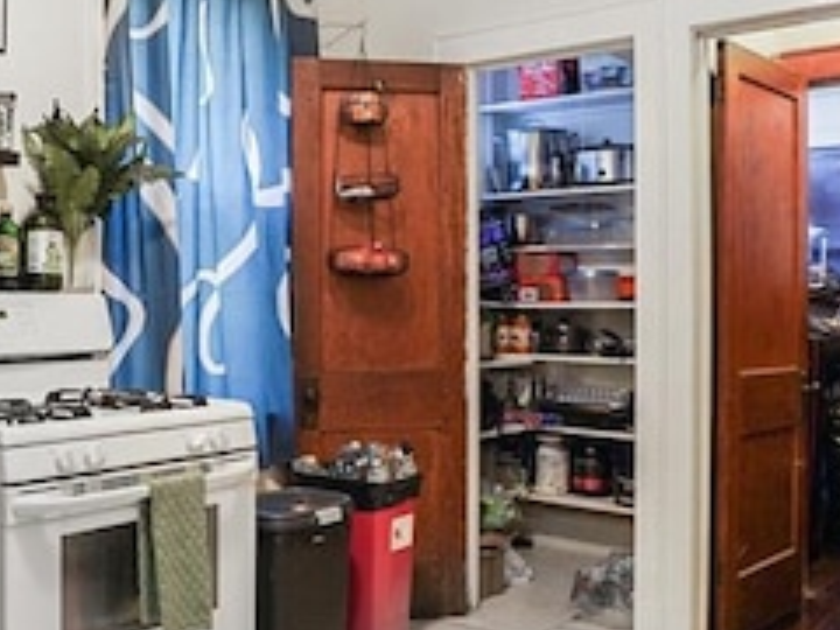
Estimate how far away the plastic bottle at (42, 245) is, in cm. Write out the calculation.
Edge pixels: (39, 209), (38, 290)
Real span ≈ 24.7 cm
Apparent span = √((39 − 38)² + (290 − 209)²) = 81 px
Focal length ≈ 1050 px
Distance = focal length × real span ÷ apparent span = 1050 × 24.7 ÷ 81 = 320.2 cm
